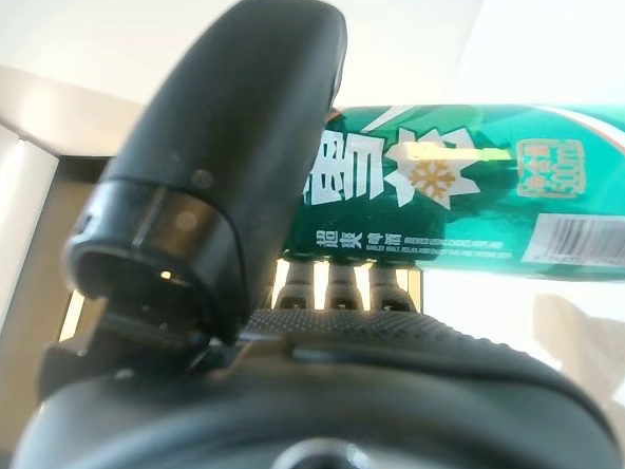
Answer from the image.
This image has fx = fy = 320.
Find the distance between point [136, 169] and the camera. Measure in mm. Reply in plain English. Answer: The distance between the lens and point [136, 169] is 51 millimeters.
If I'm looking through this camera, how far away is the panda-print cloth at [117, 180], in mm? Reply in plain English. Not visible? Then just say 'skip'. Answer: skip
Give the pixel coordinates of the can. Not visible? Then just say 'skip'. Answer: [489, 200]
